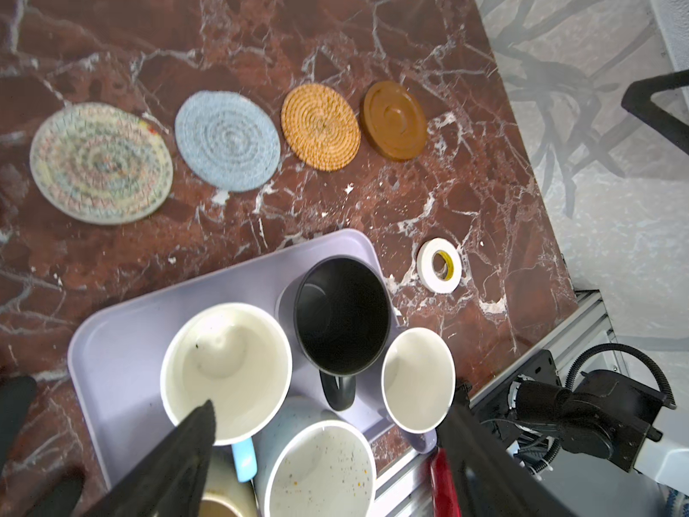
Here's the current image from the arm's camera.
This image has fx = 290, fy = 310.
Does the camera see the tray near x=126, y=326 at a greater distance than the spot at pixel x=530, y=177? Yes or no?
No
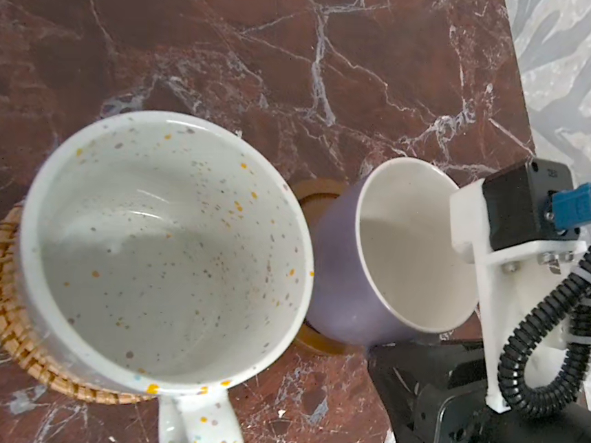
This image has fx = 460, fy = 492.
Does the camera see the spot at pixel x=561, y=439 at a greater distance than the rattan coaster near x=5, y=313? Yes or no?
No
